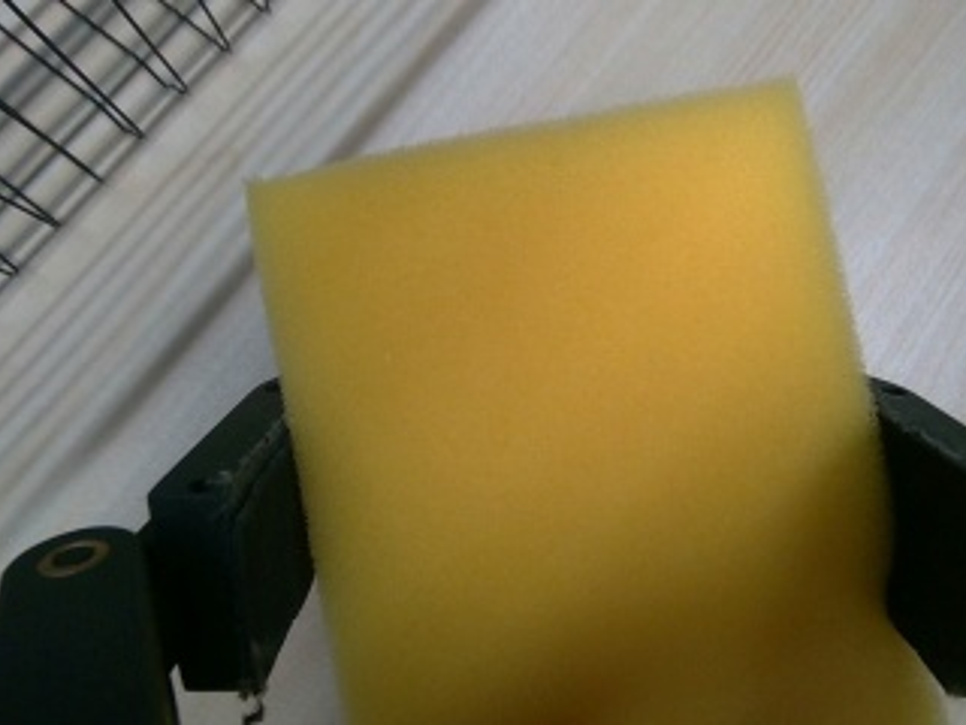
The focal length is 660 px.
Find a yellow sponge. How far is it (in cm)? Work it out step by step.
Pixel: (575, 391)
Edges: (305, 506), (868, 396)
Apparent size = sqrt((868 - 305)^2 + (506 - 396)^2) = 574 px
Physical size: about 6.9 cm
Distance = focal length * physical size / apparent size = 660 * 6.9 / 574 = 7.9 cm
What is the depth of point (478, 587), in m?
0.075
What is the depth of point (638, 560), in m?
0.075
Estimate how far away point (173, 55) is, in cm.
14.7
